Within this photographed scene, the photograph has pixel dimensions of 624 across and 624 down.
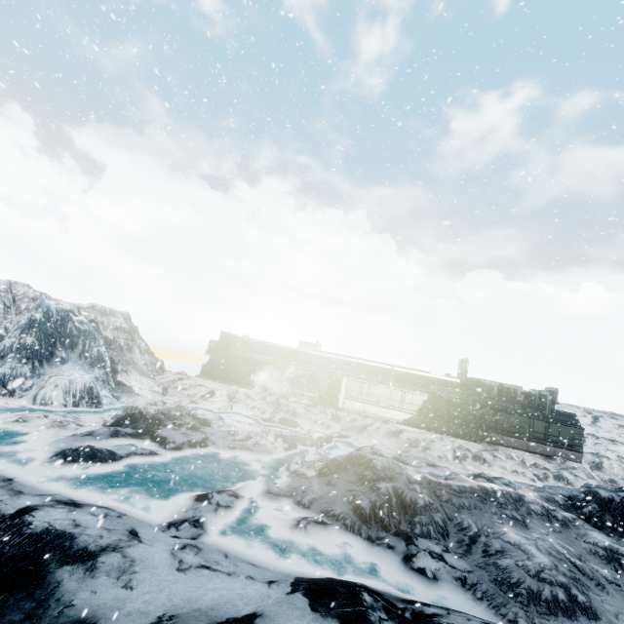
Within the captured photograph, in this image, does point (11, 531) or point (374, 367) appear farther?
point (374, 367)

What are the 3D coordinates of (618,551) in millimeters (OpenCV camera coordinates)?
(9951, 7768, 10125)

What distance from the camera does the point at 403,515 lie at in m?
9.88

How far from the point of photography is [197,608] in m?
5.28

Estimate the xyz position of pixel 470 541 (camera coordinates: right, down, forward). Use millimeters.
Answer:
(4677, 6779, 9211)

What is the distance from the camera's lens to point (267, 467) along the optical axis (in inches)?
531

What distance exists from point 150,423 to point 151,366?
1436 centimetres

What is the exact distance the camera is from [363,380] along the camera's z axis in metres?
27.6

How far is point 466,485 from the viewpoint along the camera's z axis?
1153cm

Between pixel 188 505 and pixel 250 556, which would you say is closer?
pixel 250 556

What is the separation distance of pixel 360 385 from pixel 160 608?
2333 cm

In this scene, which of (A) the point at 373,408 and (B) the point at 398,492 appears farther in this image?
(A) the point at 373,408

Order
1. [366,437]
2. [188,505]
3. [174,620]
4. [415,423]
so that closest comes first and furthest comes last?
[174,620], [188,505], [366,437], [415,423]

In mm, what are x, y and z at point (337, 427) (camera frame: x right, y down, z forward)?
(1925, 8610, 23250)

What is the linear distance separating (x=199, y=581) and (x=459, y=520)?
817 cm

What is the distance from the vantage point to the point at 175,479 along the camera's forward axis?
11.1m

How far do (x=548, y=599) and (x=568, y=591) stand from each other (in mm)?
746

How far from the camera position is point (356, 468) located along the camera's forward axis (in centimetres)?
1236

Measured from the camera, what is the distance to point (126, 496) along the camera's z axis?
30.1ft

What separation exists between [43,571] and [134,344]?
24.0 m

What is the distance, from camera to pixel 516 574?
25.8ft

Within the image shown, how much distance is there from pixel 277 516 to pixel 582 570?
8899 millimetres

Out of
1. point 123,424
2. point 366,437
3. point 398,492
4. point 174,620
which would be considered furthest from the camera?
point 366,437
